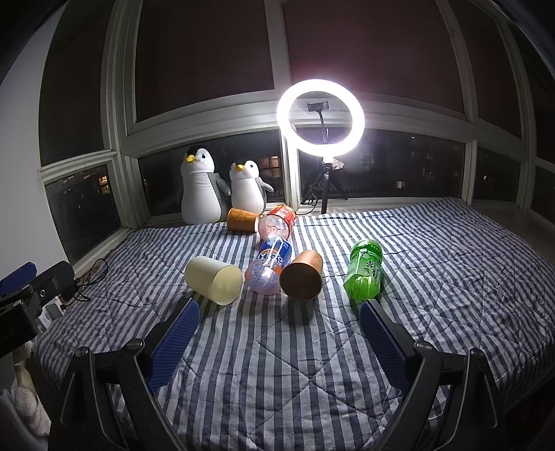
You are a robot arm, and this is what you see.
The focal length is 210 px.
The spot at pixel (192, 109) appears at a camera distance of 25.0 inches.
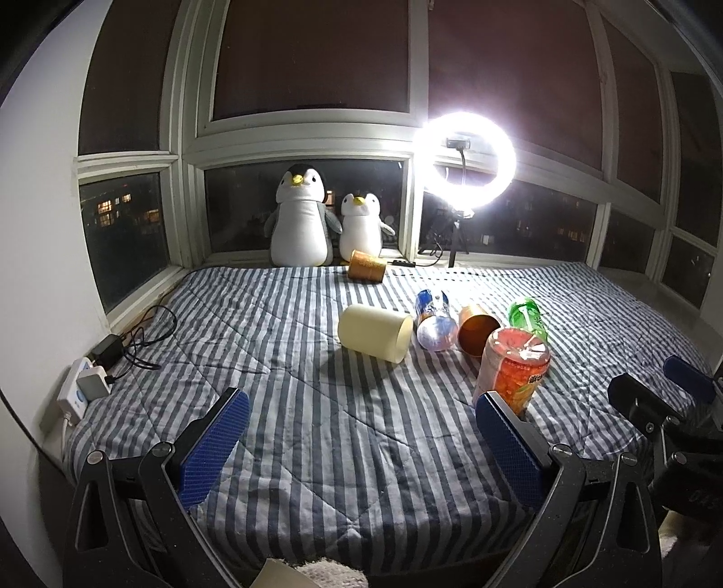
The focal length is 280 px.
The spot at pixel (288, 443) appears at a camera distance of 10.8 inches.
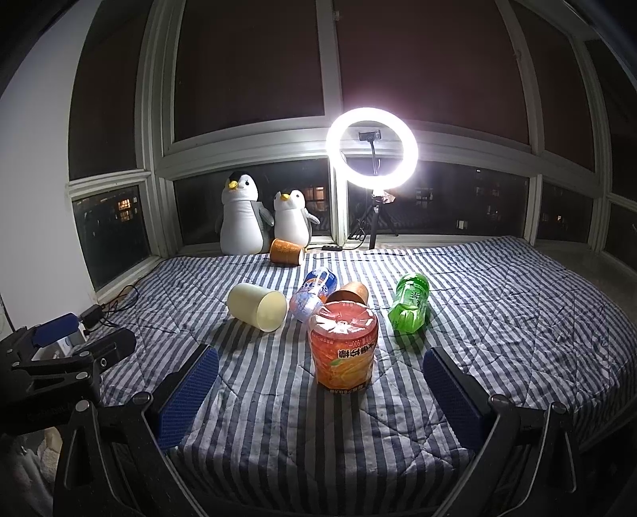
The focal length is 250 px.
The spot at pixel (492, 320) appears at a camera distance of 15.4 inches.
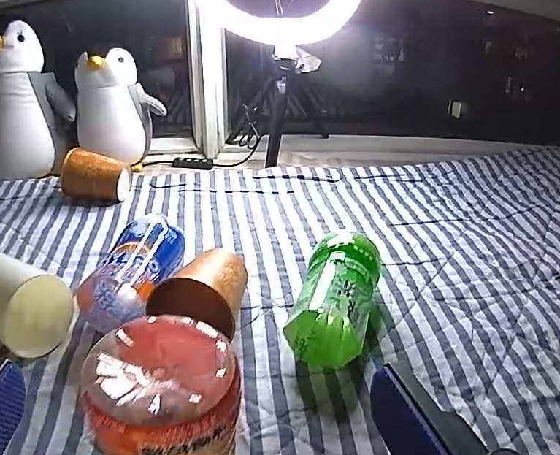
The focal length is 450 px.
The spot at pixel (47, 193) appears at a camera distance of 24.0 inches.
